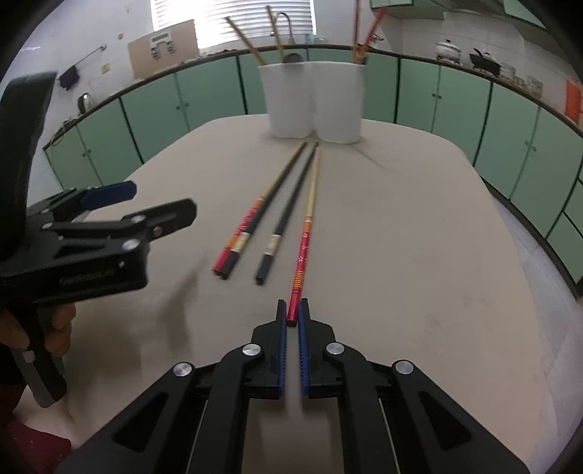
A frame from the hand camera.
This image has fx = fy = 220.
Say which is nearer to the lens: point x=177, y=190 or point x=417, y=81.
=> point x=177, y=190
is point x=237, y=135 nearer to camera compared to point x=243, y=104
(Y/N)
=> Y
Is point x=351, y=194 more distant from the camera than 110 mm? (Y/N)
=> Y
How far is point x=393, y=85 beyond point x=324, y=109 as seen from the camera? Answer in millimeters.
=> 1196 mm
Measure point x=177, y=190 to point x=237, y=135, straight line. Answer in millimeters.
=> 177 mm
Measure point x=243, y=104 to point x=351, y=194, straight line. Answer in millimeters.
=> 1547 mm
